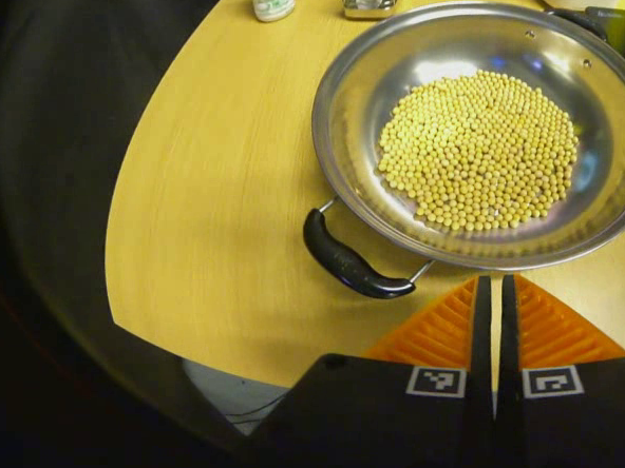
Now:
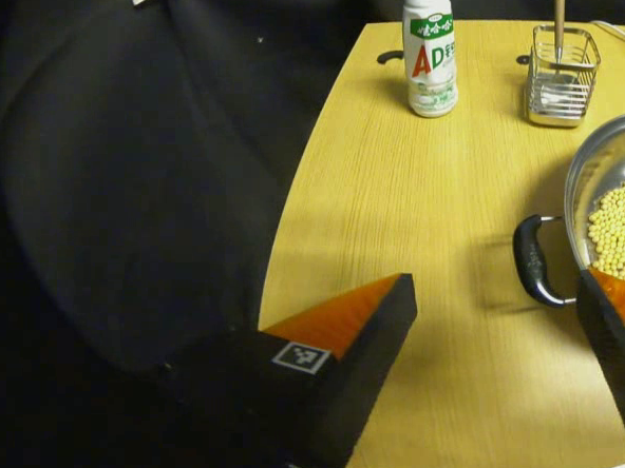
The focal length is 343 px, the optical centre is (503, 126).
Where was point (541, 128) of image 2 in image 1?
[354, 21]
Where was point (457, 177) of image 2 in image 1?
[268, 63]
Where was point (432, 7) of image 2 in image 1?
out of view
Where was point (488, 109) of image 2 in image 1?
[318, 11]
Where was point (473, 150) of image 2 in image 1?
[289, 43]
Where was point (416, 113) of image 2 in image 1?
[259, 19]
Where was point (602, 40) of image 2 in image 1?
out of view
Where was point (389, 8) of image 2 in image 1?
out of view
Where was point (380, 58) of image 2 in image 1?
out of view
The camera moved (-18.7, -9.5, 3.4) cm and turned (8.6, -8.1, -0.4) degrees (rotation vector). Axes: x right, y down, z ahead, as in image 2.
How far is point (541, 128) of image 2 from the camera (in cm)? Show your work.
Match in image 1: (354, 21)
Lens distortion: too large to triangulate
Estimated depth ≈ 41.9 cm
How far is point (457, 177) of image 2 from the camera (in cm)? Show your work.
Match in image 1: (268, 63)
Lens distortion: too large to triangulate
Estimated depth ≈ 35.0 cm
